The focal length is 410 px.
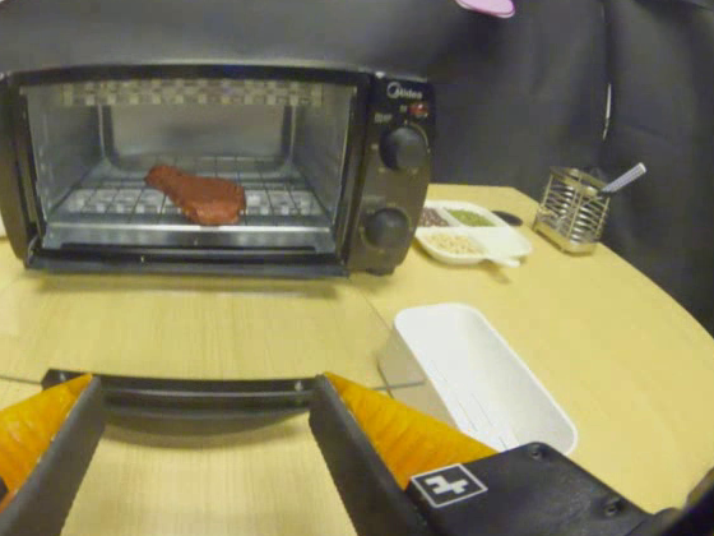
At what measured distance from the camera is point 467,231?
480 mm

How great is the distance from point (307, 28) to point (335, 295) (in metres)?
0.513

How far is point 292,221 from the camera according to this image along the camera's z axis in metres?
0.347

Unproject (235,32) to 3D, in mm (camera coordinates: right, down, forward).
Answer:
(-162, -421, 522)

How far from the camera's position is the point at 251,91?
0.254 meters

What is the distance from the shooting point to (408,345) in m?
0.248

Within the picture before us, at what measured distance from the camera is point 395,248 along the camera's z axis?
348 mm

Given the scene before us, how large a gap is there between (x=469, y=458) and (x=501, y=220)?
0.472m

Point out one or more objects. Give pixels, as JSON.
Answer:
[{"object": "toaster oven", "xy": [203, 166]}]

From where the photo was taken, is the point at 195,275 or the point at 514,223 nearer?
the point at 195,275

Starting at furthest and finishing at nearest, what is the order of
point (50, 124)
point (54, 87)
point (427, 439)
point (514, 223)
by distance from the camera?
point (514, 223)
point (50, 124)
point (54, 87)
point (427, 439)

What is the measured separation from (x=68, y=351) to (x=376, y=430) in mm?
223

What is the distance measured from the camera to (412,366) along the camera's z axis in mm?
244

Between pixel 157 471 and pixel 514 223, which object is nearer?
pixel 157 471

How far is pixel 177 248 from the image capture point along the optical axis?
30.2 cm

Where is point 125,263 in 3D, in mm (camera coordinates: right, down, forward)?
(-178, -1, 283)

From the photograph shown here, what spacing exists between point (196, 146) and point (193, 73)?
0.830 ft

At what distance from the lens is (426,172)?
12.58 inches
